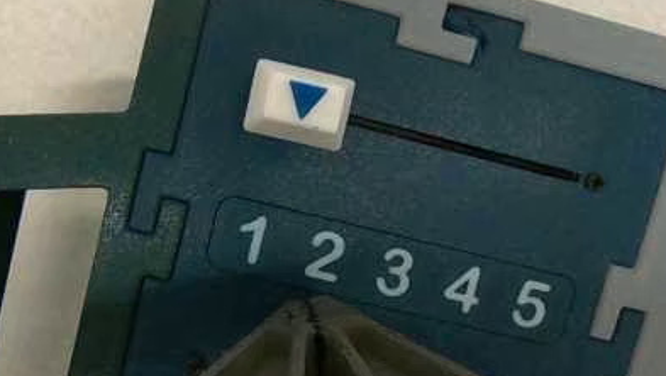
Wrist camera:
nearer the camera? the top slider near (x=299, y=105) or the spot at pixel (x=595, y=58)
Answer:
The top slider near (x=299, y=105).
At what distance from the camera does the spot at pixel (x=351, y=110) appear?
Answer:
5.8 in.
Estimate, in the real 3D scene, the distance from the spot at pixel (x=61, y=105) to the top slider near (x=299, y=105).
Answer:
4.7 in.
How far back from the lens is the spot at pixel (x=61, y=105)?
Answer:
8.8 in.
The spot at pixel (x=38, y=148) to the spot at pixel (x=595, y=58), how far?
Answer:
4.5 in.
